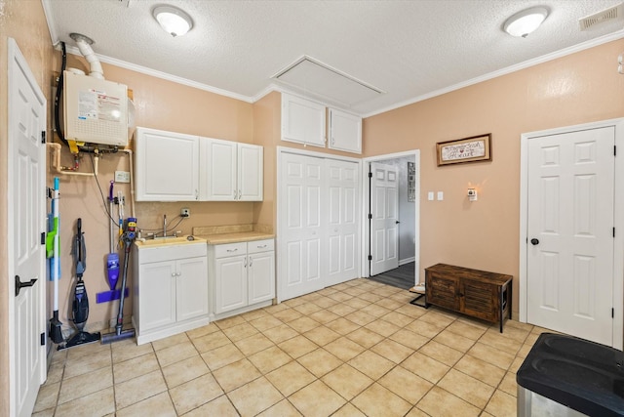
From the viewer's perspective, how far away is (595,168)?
2.62 m

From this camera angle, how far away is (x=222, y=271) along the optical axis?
10.5ft

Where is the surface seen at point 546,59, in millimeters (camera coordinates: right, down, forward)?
(2472, -1573, 2887)

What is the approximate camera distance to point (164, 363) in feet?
7.69

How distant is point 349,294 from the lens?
402 centimetres

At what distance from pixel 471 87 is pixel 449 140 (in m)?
0.67

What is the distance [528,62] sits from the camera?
9.78ft

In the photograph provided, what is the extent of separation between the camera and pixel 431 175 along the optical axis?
3.86 meters

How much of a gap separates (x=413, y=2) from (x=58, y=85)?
3.20 m

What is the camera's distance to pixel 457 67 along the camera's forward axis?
124 inches

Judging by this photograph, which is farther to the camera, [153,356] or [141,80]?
[141,80]

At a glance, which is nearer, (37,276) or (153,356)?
(37,276)

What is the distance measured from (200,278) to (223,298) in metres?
0.37

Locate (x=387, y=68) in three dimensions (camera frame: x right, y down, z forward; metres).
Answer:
(0.88, -1.62, 3.18)

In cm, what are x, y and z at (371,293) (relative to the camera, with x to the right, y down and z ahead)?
(89, 126, 406)

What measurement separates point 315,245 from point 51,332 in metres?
2.97

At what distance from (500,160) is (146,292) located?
412 centimetres

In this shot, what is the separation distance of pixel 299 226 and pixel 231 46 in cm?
231

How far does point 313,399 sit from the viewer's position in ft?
6.30

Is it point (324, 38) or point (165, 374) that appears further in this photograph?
point (324, 38)

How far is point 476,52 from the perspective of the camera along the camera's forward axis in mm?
2820

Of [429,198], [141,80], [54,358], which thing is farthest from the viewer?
[429,198]

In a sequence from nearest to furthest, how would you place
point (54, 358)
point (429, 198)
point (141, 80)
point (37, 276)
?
1. point (37, 276)
2. point (54, 358)
3. point (141, 80)
4. point (429, 198)
